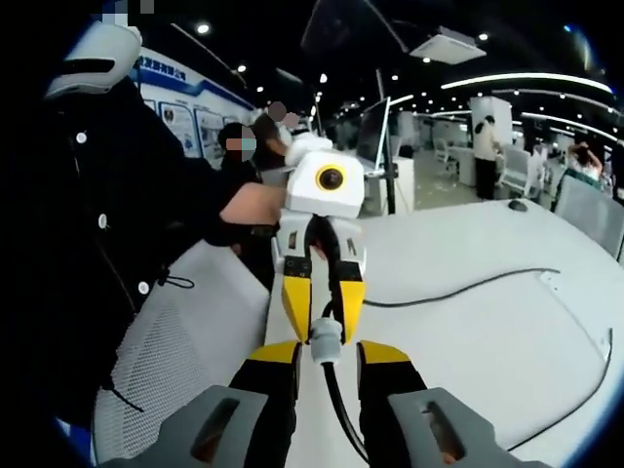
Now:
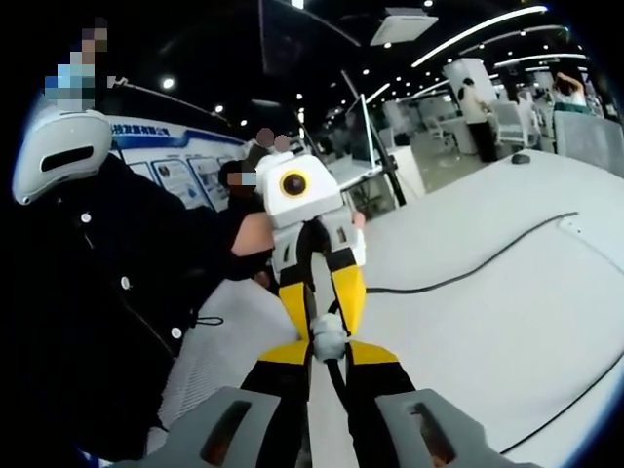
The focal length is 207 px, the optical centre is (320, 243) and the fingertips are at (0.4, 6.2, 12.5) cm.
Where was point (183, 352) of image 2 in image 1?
[145, 309]
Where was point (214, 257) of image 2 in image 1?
[199, 216]
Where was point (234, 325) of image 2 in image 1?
[204, 292]
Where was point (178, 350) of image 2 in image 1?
[140, 306]
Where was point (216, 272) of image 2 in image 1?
[196, 231]
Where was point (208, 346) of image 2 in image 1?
[171, 308]
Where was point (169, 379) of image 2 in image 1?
[125, 336]
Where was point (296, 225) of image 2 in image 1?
[307, 215]
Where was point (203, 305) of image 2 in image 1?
[174, 263]
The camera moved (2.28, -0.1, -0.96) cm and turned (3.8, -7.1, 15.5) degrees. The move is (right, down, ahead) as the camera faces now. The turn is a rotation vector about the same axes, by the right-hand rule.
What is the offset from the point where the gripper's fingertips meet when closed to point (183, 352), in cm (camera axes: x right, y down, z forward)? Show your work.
In image 1: (145, 309)
Lens distortion: too large to triangulate
Estimated depth ≈ 21.4 cm
Right of the camera ≈ -19.3 cm
Down from the camera ≈ 15.4 cm
From the fingertips = (right, down, depth) - fingertips = (-19.3, 15.4, 21.4) - (0.4, 6.2, 12.5) = (-19.7, 9.2, 8.9) cm
Is that point where the fingertips would close? no
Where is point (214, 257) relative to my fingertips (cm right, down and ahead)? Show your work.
In image 1: (199, 216)
Lens distortion: too large to triangulate
Estimated depth ≈ 30.6 cm
Right of the camera ≈ -17.4 cm
Down from the camera ≈ 2.4 cm
From the fingertips = (right, down, depth) - fingertips = (-17.4, 2.4, 30.6) - (0.4, 6.2, 12.5) = (-17.8, -3.8, 18.1) cm
Is that point where the fingertips would close? no
